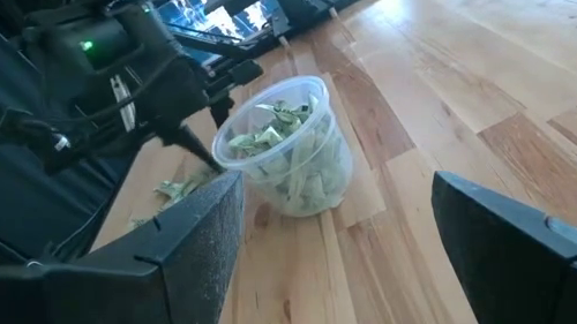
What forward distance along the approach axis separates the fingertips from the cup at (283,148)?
14.0 cm more.
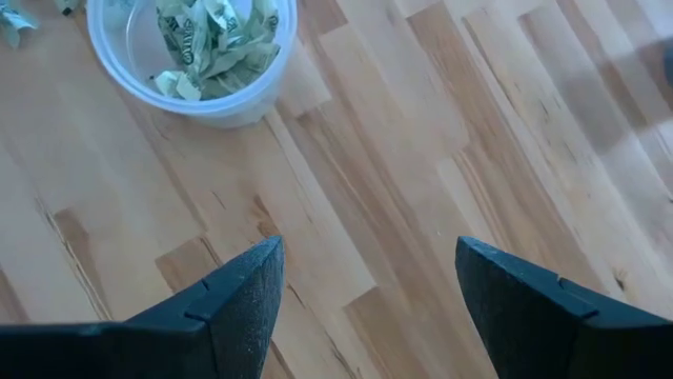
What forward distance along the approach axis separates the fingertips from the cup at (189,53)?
11.8 cm more.
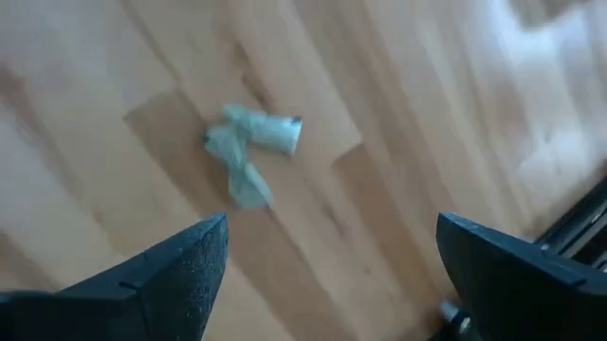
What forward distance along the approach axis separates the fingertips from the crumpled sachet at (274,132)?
11.5 cm more.
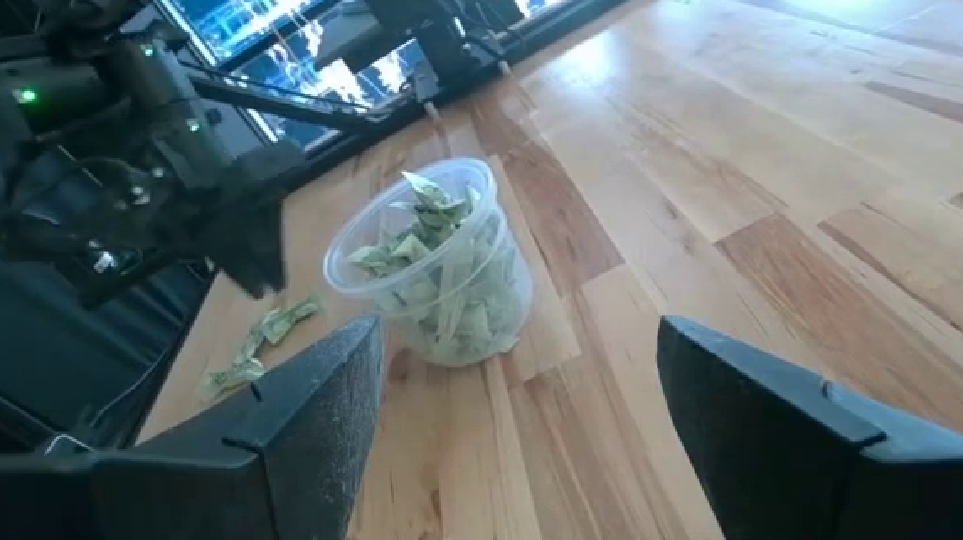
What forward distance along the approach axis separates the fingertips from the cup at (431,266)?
14.4 cm more.
